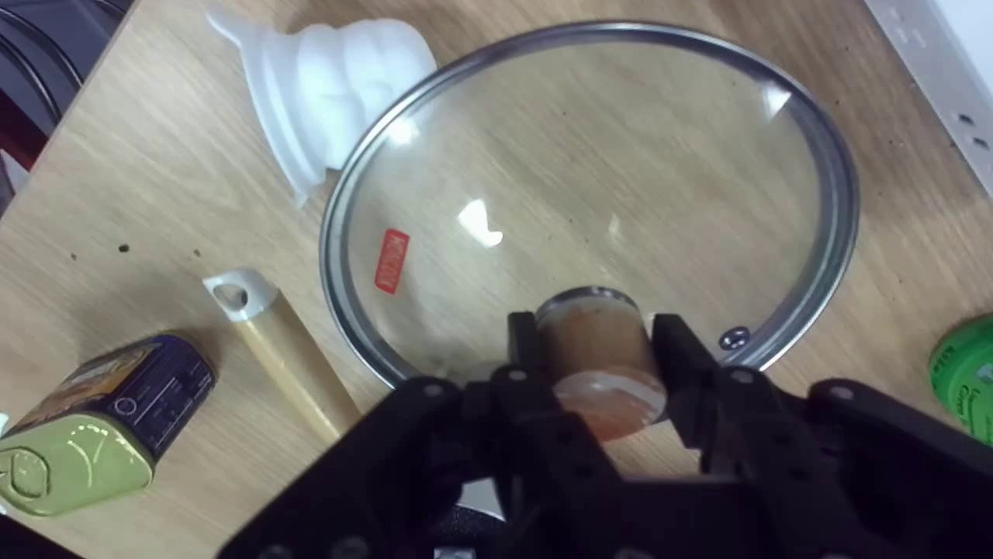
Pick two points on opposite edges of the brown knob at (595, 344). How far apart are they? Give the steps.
Real size: about 4.5 cm
Endpoints: (578, 288), (623, 436)
Size in the image = sqrt((623 - 578)^2 + (436 - 288)^2) = 155 px
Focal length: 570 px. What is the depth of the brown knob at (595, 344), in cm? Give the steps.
Depth = focal length * real size / size in the image = 570 * 4.5 / 155 = 16.5 cm
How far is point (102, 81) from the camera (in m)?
0.29
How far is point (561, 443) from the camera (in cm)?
9.5
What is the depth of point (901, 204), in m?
0.30
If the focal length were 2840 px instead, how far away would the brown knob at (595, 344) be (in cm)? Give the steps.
Depth = focal length * real size / size in the image = 2840 * 4.5 / 155 = 82.5 cm
